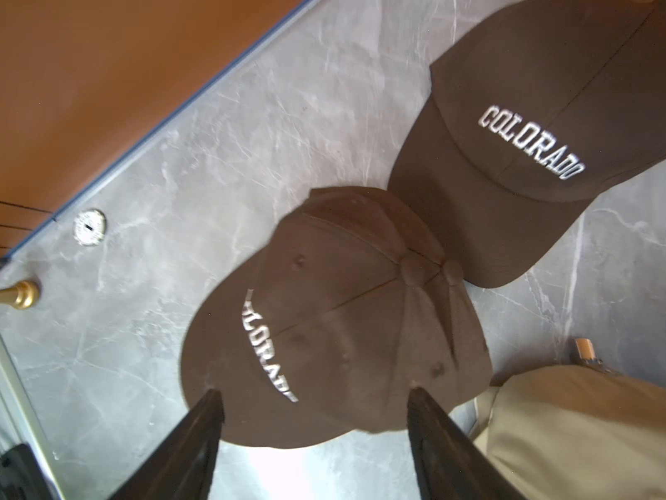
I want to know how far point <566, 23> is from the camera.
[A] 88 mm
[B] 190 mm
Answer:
B
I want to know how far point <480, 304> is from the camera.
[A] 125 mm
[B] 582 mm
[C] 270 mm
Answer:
C
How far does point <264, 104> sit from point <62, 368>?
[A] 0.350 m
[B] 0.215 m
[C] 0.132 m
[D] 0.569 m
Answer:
A
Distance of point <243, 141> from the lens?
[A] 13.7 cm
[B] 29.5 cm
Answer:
B
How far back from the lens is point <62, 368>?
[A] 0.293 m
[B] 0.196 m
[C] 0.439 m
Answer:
A
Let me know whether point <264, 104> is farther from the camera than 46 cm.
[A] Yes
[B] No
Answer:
B
